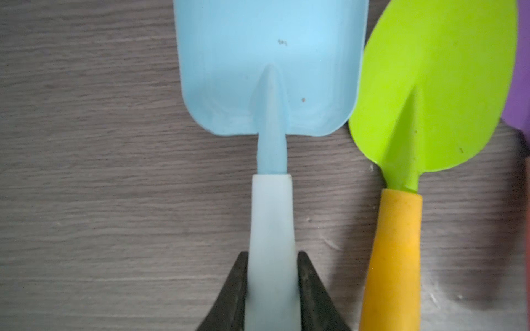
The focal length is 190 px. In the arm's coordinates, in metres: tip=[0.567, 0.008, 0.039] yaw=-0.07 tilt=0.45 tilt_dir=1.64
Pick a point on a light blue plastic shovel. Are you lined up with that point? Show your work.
Light blue plastic shovel: at (269, 58)
Going straight down, the gripper lands at: (270, 264)
Offset right in the picture ≈ 0.000 m
Offset up in the picture ≈ 0.098 m
Picture right, in the arm's axes = (cos(yaw), sin(yaw)) = (cos(-0.07), sin(-0.07)) = (0.998, -0.070)
Picture up, in the arm's axes = (-sin(yaw), cos(yaw)) = (0.070, 0.998)
Move = offset right × picture right + offset up × picture up = 0.000 × (0.998, -0.070) + 0.098 × (0.070, 0.998) = (0.007, 0.098) m
Goal = tip + move = (0.567, 0.008) + (0.007, 0.098) = (0.574, 0.106) m
Length of the move = √(0.007² + 0.098²) = 0.098 m
Lined up (within 0.02 m)? 0.098 ≥ 0.02, so no
